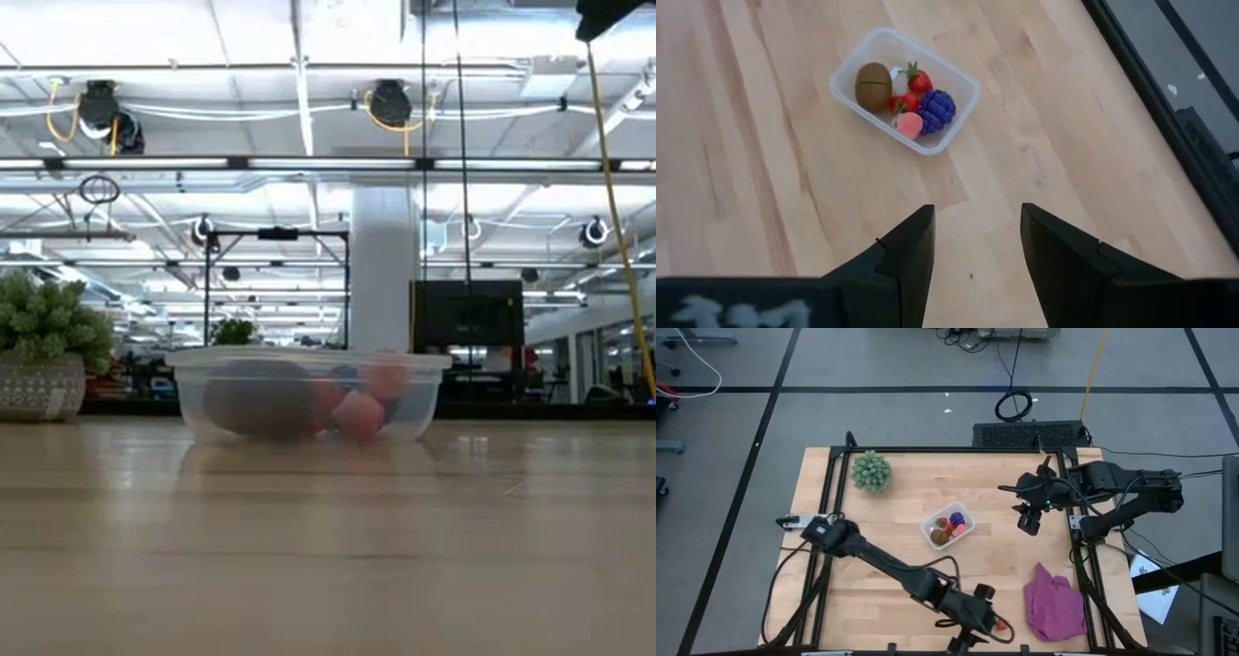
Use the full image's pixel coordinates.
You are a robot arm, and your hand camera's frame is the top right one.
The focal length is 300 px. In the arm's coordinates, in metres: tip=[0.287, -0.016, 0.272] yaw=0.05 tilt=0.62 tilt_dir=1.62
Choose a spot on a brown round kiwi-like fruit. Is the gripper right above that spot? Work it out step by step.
Brown round kiwi-like fruit: pixel (873, 85)
Spot straight below the gripper: (957, 236)
Offset right in the image ≈ -0.108 m
Offset up in the image ≈ 0.185 m
Image right, in the arm's axes = (cos(yaw), sin(yaw)) = (cos(0.05), sin(0.05)) = (0.999, 0.050)
Image up, in the arm's axes = (-sin(yaw), cos(yaw)) = (-0.050, 0.999)
Move = offset right × image right + offset up × image up = -0.108 × (0.999, 0.050) + 0.185 × (-0.050, 0.999) = (-0.117, 0.179) m
Target = tip + move = (0.287, -0.016) + (-0.117, 0.179) = (0.170, 0.163) m
Length of the move = √((-0.117)² + 0.179²) = 0.214 m
Lined up (within 0.02 m)? 0.214 ≥ 0.02, so no
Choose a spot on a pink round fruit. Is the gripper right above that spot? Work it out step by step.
Pink round fruit: pixel (909, 123)
Spot straight below the gripper: (957, 236)
Offset right in the image ≈ -0.061 m
Offset up in the image ≈ 0.133 m
Image right, in the arm's axes = (cos(yaw), sin(yaw)) = (cos(0.05), sin(0.05)) = (0.999, 0.050)
Image up, in the arm's axes = (-sin(yaw), cos(yaw)) = (-0.050, 0.999)
Move = offset right × image right + offset up × image up = -0.061 × (0.999, 0.050) + 0.133 × (-0.050, 0.999) = (-0.068, 0.130) m
Target = tip + move = (0.287, -0.016) + (-0.068, 0.130) = (0.219, 0.114) m
Length of the move = √((-0.068)² + 0.130²) = 0.147 m
Lined up (within 0.02 m)? 0.147 ≥ 0.02, so no
